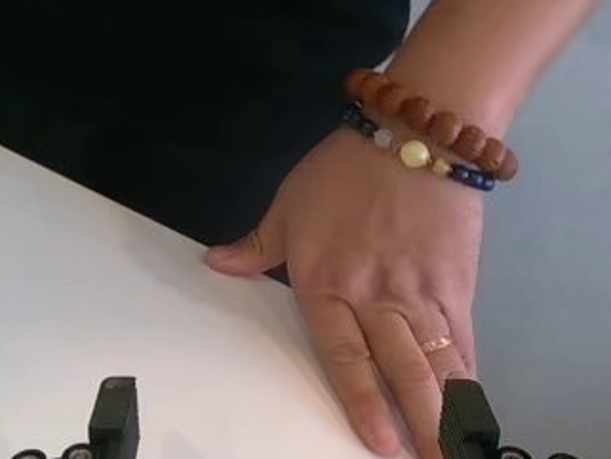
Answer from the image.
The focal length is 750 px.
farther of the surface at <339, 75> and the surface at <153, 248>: The surface at <339, 75>.
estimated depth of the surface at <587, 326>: 136.9 cm.
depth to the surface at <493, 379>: 144.3 cm.
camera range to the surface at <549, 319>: 137.2 cm.
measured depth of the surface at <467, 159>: 33.1 cm.
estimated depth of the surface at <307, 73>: 45.0 cm.
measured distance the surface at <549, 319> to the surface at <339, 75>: 102.6 cm.
